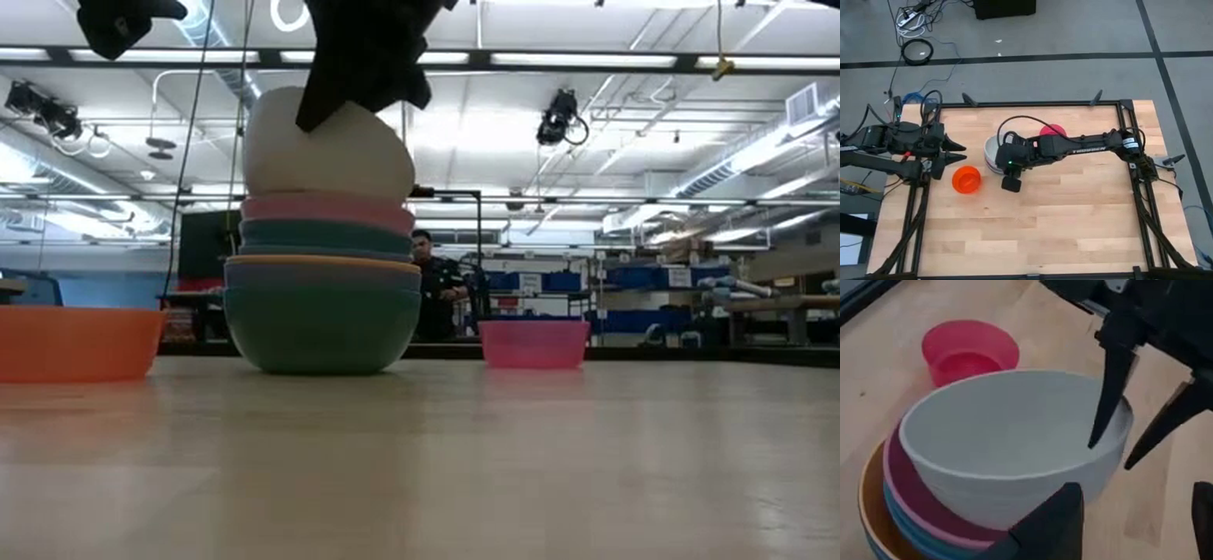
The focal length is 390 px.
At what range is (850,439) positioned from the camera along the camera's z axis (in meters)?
0.46

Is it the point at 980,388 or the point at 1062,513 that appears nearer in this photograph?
the point at 1062,513

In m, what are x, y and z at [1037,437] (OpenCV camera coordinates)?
(0.010, 0.014, 0.324)

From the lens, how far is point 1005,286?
70.1 cm

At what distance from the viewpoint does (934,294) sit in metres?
0.65

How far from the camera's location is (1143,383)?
1.942 ft

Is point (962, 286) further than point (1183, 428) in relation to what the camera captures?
Yes

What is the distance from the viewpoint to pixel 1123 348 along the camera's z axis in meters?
0.22

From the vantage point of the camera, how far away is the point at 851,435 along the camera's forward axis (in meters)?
0.46

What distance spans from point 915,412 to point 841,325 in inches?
13.52

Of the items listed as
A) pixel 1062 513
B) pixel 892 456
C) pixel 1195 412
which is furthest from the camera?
pixel 892 456

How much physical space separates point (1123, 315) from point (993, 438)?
15.3cm

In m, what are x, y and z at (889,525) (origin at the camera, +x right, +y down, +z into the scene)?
(-0.097, 0.077, 0.306)

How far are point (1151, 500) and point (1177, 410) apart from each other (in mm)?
257

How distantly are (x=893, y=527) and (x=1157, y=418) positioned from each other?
0.21m

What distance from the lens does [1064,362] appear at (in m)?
0.59

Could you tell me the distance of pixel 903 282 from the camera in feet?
2.15

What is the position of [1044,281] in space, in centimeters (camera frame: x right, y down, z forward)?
(1.1, -8.0, 23.1)

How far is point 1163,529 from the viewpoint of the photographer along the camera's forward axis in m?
0.43

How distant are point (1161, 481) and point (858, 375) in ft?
1.29

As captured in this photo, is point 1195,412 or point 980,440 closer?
point 1195,412

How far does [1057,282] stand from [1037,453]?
0.461 feet

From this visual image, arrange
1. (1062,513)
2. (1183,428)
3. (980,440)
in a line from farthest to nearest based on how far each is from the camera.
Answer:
1. (1183,428)
2. (980,440)
3. (1062,513)
